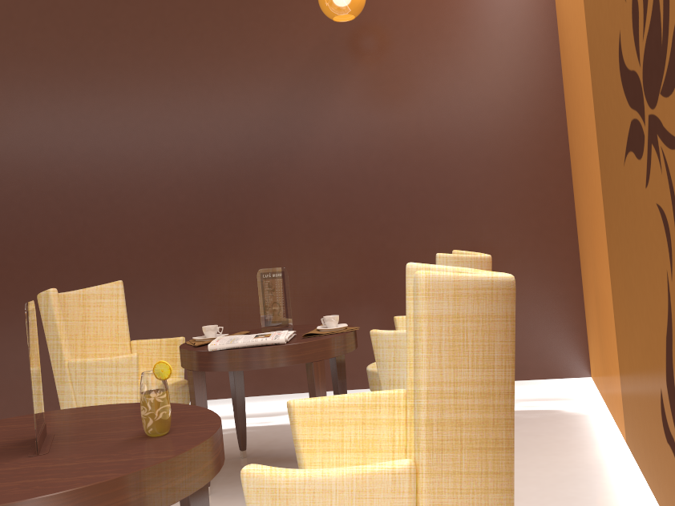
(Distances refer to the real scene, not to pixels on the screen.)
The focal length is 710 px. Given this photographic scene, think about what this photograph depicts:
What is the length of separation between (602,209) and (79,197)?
3.60m

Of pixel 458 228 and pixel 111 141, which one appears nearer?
pixel 458 228

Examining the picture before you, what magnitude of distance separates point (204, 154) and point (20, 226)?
139 cm

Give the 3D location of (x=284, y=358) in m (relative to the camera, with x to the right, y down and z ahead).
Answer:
(-0.23, 0.46, 3.13)

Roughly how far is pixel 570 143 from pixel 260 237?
218cm

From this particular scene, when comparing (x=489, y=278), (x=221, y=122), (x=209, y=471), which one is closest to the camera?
(x=489, y=278)

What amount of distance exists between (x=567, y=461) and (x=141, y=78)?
378 centimetres

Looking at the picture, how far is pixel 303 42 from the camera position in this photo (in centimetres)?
497

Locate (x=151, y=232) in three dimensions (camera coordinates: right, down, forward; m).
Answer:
(-1.33, -0.15, 5.10)

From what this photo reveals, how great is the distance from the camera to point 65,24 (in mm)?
5109

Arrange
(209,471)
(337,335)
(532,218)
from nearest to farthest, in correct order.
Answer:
(209,471), (337,335), (532,218)

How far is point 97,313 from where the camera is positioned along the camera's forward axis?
3.93 meters

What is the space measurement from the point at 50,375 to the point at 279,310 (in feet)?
7.84

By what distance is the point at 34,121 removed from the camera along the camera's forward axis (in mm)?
5100

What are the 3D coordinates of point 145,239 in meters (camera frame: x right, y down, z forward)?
(-1.37, -0.09, 5.11)

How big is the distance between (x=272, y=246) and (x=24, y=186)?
1.81 m

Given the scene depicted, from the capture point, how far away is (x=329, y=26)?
494 centimetres

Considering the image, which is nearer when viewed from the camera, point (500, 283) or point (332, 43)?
point (500, 283)

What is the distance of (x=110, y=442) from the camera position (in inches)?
64.6

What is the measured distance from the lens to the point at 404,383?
10.9 ft

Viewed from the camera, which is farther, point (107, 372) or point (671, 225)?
point (107, 372)

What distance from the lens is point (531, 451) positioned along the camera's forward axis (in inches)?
138

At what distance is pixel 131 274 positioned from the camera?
5110mm
